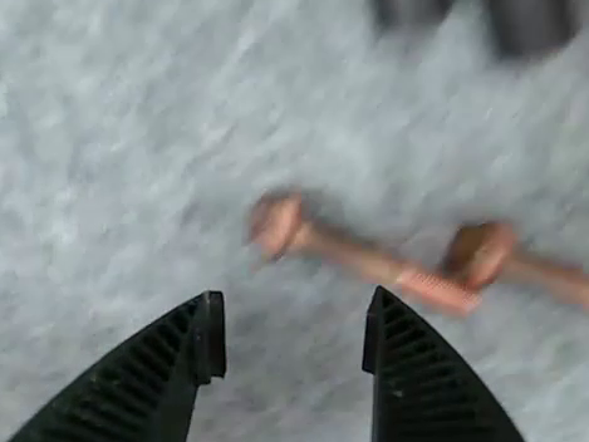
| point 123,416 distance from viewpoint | 90 mm. |
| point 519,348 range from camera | 206 mm. |
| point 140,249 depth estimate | 173 mm. |
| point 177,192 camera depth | 166 mm. |
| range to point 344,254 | 170 mm. |
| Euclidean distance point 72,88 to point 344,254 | 90 mm. |
